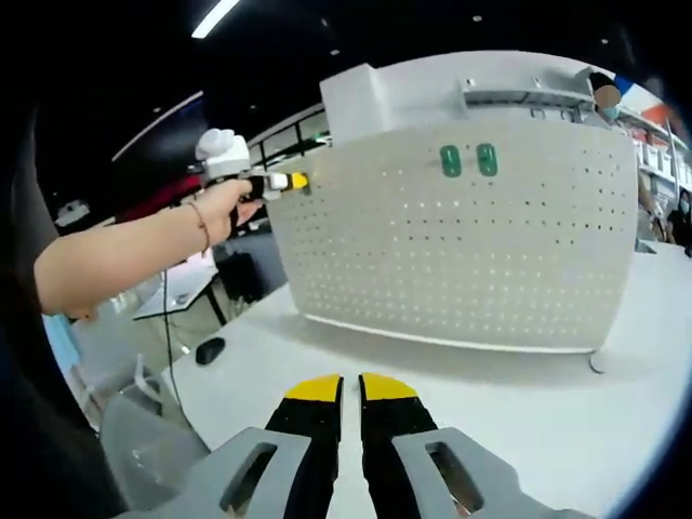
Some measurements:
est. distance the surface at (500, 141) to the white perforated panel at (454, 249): 0.17 m
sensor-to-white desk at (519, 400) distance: 0.22 m
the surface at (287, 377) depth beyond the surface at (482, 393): 0.12 m
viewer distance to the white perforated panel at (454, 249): 0.31 m
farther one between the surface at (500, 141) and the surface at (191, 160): The surface at (191, 160)
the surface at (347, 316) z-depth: 0.49 m
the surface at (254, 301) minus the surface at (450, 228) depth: 2.31 m
